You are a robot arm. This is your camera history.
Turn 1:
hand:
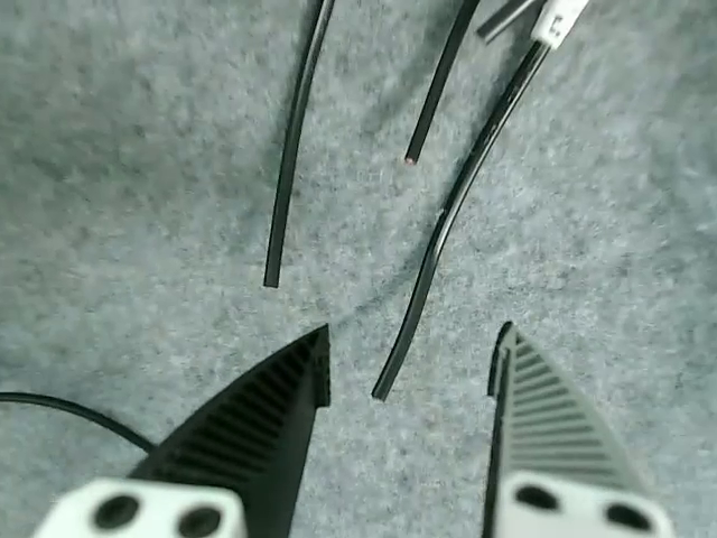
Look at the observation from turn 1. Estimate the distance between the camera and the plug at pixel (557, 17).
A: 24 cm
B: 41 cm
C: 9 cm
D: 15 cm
D

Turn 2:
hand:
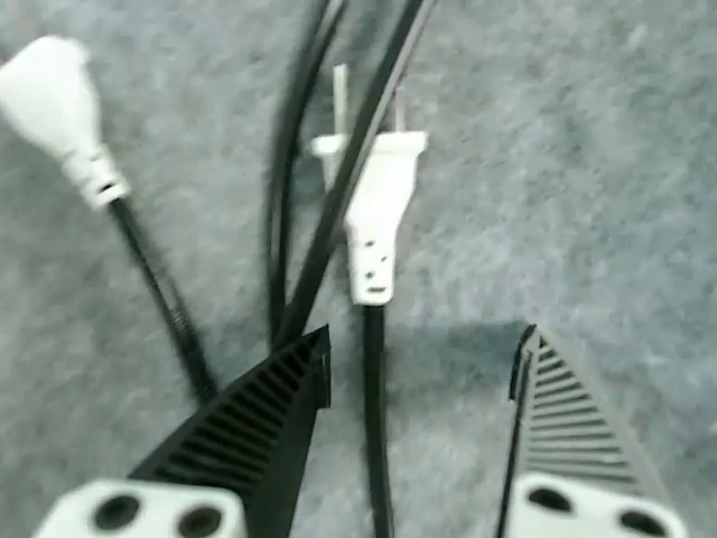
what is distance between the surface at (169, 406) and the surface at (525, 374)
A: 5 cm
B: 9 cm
B

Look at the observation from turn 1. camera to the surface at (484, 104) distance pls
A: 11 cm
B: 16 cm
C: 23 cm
B

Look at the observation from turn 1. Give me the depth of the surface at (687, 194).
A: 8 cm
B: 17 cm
B

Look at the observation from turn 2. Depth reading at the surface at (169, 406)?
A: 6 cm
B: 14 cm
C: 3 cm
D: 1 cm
B

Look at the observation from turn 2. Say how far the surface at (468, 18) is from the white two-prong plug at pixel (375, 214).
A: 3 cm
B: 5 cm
B

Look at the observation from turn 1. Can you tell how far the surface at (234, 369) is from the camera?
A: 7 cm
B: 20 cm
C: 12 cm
B

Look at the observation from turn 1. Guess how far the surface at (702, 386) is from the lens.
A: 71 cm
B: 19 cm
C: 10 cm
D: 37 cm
B

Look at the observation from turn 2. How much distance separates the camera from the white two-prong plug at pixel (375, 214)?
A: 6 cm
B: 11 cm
B

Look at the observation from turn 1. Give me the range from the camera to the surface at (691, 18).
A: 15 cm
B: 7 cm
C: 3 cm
A

